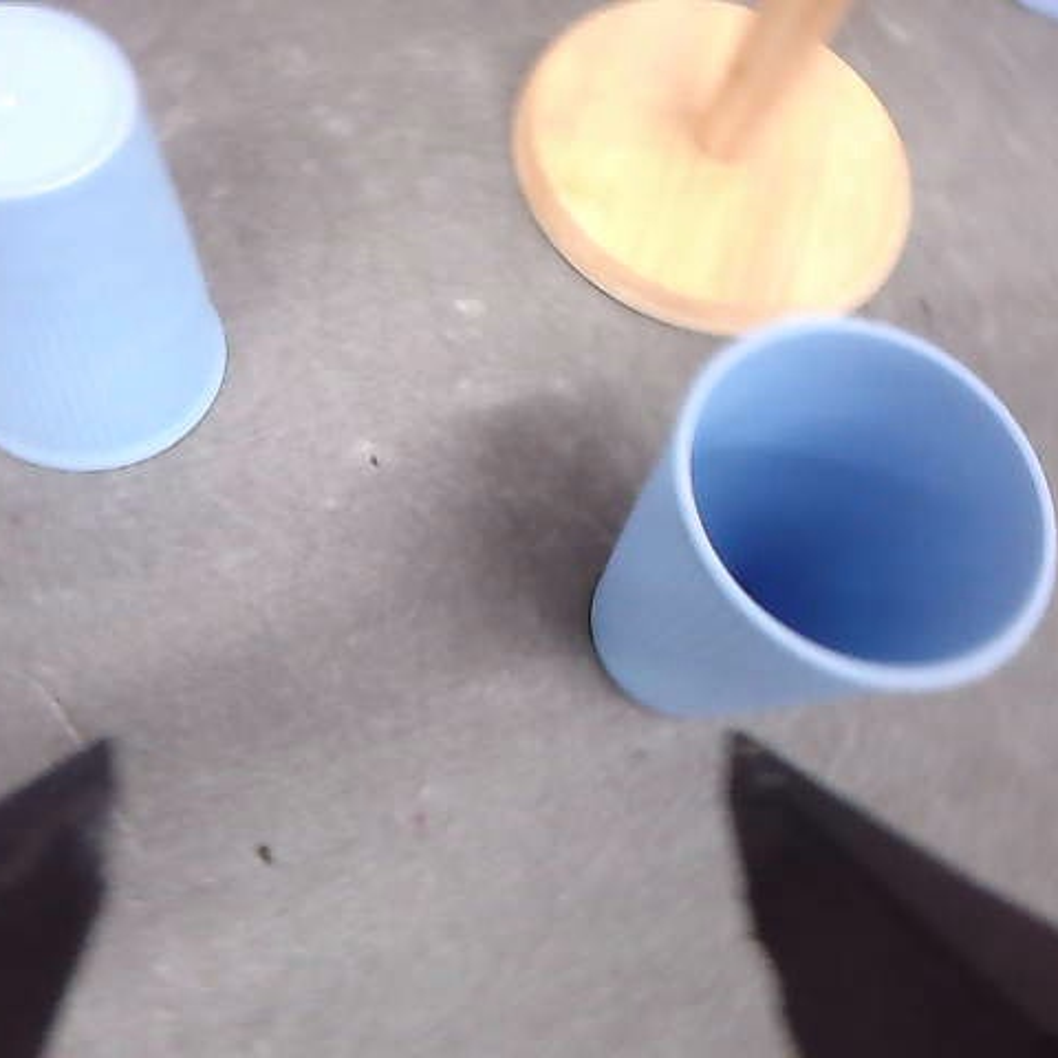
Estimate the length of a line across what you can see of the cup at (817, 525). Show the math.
True size ≈ 8.3 cm
Edge pixels: (795, 323), (837, 695)
Size in pixels = sqrt((837 - 795)^2 + (695 - 323)^2) = 374 px
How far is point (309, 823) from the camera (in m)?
0.277
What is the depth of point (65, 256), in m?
0.234
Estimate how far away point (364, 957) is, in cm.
26.6
